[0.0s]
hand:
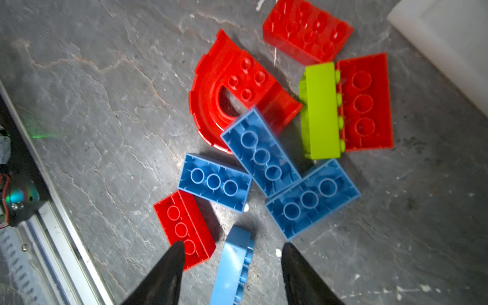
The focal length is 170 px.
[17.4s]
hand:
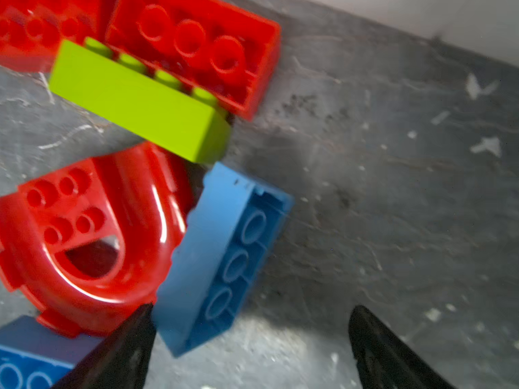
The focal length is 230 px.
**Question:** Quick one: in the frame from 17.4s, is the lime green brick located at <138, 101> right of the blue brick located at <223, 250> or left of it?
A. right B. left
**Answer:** B

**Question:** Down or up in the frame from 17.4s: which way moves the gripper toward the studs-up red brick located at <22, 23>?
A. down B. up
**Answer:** B

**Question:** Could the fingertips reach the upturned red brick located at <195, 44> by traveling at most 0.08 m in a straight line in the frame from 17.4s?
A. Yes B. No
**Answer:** B

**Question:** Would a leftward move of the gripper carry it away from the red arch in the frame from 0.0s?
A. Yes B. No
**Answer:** B

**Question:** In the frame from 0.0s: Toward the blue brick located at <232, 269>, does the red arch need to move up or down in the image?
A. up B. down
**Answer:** B

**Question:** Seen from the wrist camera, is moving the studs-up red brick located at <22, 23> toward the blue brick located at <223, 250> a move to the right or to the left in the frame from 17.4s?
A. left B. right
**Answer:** B

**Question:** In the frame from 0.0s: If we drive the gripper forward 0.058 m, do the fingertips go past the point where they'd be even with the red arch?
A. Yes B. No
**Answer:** B

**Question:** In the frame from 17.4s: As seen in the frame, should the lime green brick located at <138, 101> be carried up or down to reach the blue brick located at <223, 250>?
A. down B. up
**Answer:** A

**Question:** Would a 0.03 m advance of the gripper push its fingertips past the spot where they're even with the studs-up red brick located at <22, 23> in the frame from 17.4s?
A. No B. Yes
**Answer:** A

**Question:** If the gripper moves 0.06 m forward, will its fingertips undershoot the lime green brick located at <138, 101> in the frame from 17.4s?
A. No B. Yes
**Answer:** A

